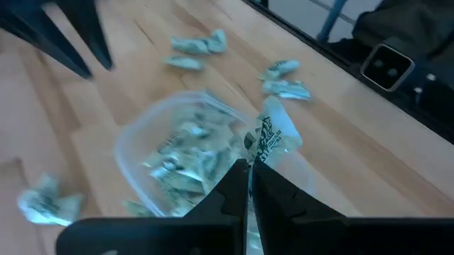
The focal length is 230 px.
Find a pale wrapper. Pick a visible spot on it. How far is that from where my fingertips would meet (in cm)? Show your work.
Where the fingertips would meet: pixel (250, 169), depth ≈ 11.0 cm
Pale wrapper: pixel (289, 89), depth ≈ 26.3 cm
Forward = object depth − fingertip depth = 26.3 − 11.0 = 15.3 cm
Right of the fingertips ≈ 5.9 cm
Down from the fingertips ≈ -6.5 cm
Distance = √(forward² + right² + down²) = √(15.3² + 5.9² + (-6.5)²) = 17.6 cm
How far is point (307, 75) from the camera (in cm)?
29.3
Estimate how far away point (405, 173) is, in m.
0.218
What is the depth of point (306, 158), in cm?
22.4
